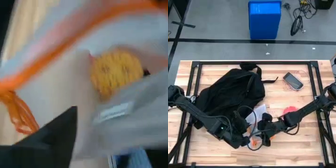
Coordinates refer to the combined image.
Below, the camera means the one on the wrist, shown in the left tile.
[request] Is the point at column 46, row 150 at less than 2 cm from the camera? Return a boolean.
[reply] False
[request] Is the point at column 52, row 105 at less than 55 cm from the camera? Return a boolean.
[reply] True
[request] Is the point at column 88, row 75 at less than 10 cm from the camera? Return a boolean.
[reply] False
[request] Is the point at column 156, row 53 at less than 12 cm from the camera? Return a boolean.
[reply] False
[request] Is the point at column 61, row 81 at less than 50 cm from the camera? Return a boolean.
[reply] True
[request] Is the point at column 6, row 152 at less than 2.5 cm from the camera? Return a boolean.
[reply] False
